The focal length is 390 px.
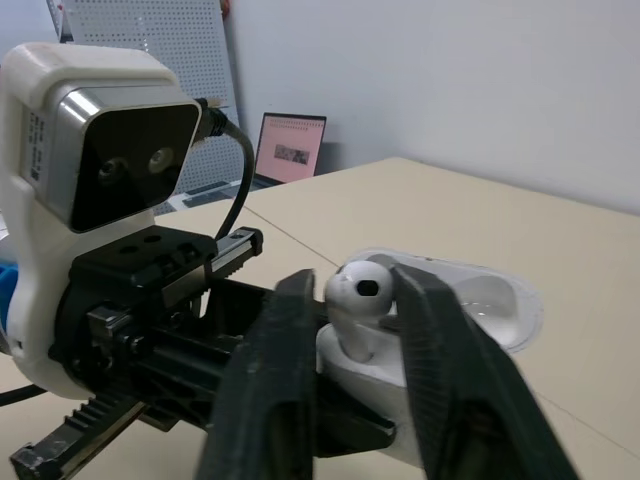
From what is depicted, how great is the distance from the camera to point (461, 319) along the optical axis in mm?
72

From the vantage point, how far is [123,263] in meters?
0.119

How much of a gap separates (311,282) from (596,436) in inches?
9.62

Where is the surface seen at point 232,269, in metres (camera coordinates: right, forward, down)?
(-0.036, 0.157, 0.012)

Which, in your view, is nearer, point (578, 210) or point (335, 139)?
point (578, 210)

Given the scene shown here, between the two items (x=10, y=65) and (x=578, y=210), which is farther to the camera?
(x=578, y=210)

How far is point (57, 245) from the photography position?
0.119 m

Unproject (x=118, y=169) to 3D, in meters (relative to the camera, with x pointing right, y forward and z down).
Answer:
(-0.057, 0.109, -0.020)

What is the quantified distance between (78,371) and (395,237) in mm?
403

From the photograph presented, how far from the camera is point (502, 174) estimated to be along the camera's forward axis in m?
0.673

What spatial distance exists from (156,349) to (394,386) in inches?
2.72

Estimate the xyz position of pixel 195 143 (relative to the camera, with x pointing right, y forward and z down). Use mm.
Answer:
(-50, 153, -38)

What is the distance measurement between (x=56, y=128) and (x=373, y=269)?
8.4cm

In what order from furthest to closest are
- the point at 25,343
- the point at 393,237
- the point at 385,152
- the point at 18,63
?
the point at 385,152
the point at 393,237
the point at 25,343
the point at 18,63

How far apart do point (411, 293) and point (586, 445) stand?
22.7cm

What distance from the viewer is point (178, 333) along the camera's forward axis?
4.49 inches

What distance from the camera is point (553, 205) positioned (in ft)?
1.818

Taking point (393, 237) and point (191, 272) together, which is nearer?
point (191, 272)

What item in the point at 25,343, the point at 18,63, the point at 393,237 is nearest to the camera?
the point at 18,63

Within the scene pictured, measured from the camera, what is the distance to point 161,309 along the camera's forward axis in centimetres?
11.9

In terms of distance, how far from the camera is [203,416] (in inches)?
3.96

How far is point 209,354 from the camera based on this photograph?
107 mm

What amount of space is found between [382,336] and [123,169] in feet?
0.279
